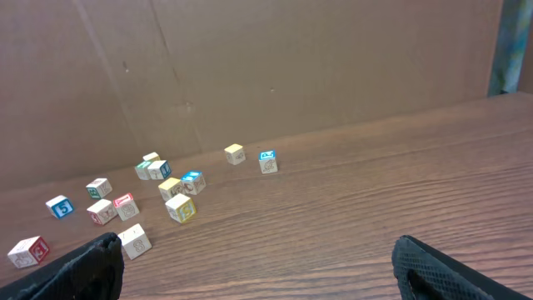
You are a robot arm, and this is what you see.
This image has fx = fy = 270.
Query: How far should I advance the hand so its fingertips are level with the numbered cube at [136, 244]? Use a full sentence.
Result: The fingertips would draw level with the numbered cube at [136, 244] after a forward move of 20.3 centimeters.
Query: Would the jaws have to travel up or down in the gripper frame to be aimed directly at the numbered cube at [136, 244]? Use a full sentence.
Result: For pointing at the numbered cube at [136, 244], the required vertical shift in the tool frame is down.
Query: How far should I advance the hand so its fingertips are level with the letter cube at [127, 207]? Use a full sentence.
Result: The fingertips would draw level with the letter cube at [127, 207] after a forward move of 29.8 centimeters.
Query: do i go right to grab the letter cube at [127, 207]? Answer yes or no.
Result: no
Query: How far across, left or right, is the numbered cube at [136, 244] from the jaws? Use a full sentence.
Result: Taken left-right from the claw, the numbered cube at [136, 244] is located 17.4 centimeters left.
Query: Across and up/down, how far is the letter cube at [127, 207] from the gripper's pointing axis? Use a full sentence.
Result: The in-plane displacement from the gripper axis to the letter cube at [127, 207] amounts to 23.3 centimeters left and 20.7 centimeters down.
